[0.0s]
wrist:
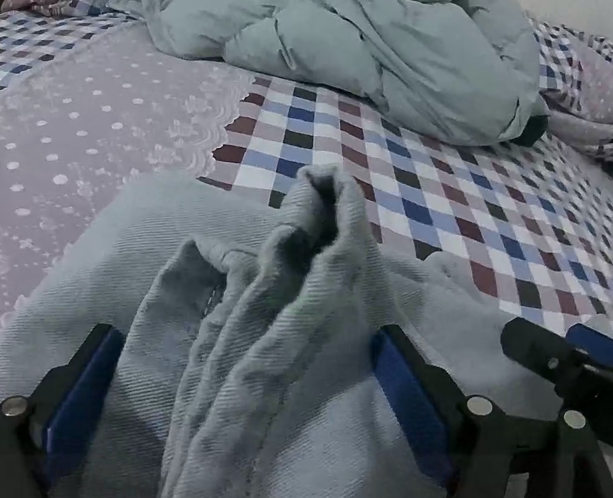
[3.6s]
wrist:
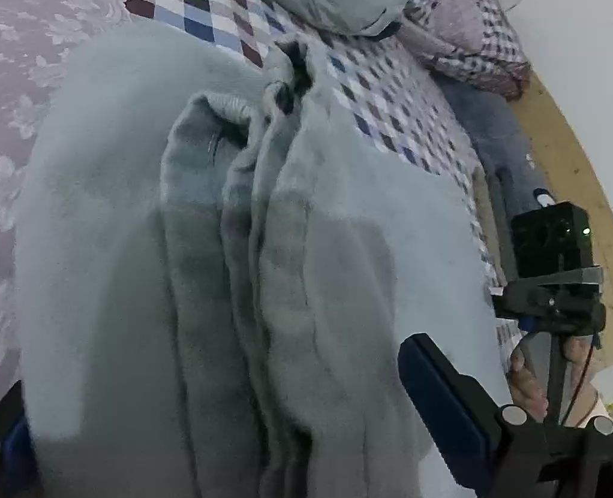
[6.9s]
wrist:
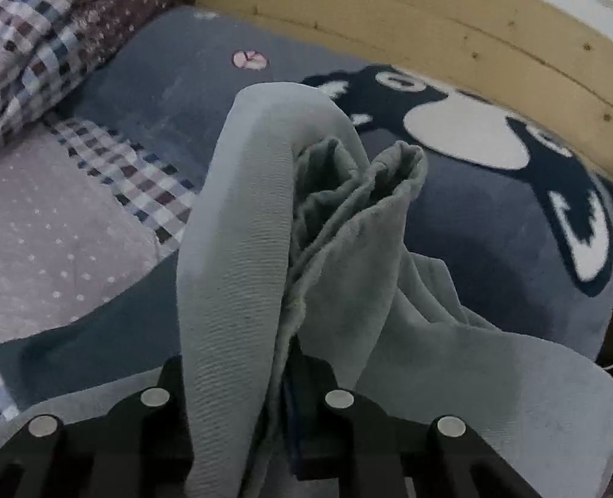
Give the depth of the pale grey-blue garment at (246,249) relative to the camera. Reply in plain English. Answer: Its depth is about 99 mm.
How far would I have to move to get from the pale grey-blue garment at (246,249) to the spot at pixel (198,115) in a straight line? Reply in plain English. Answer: It's about 477 mm.
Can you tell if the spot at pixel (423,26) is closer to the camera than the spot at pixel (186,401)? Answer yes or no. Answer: No
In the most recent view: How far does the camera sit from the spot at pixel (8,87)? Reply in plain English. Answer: Depth: 413 mm.
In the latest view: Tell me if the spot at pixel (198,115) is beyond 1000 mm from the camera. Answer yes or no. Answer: No
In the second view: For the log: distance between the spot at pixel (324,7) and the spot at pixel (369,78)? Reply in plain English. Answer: Straight line: 122 mm.
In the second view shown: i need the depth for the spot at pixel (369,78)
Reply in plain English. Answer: I'd estimate 455 mm.
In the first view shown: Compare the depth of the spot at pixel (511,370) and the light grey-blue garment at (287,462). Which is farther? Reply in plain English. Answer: I'd go with the spot at pixel (511,370).
